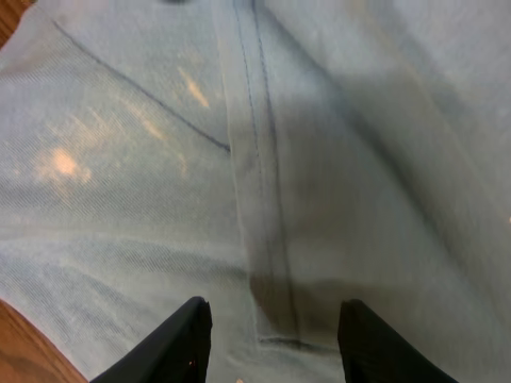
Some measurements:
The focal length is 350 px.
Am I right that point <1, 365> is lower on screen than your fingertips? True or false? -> True.
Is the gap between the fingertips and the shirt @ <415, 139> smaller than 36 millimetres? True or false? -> False.
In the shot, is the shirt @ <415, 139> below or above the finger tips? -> Above.
